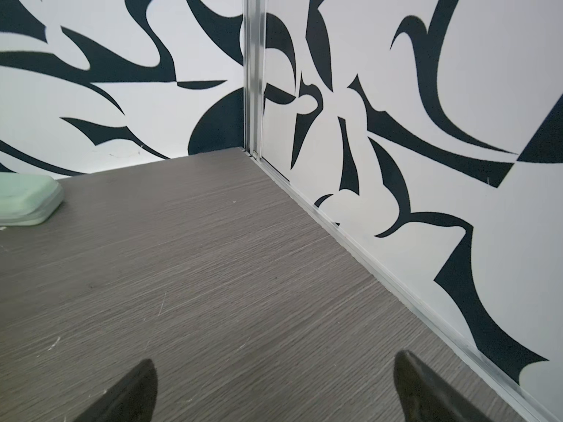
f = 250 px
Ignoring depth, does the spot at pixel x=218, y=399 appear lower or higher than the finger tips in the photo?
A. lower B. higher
A

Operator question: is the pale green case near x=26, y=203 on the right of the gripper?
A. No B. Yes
A

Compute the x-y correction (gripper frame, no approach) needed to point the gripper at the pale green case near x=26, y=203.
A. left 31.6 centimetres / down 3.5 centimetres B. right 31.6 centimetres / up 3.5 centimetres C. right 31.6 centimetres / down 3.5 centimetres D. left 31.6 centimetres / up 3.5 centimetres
A

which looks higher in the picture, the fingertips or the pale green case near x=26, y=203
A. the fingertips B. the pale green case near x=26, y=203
B

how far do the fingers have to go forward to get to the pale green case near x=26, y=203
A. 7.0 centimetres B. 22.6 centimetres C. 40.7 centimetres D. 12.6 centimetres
B

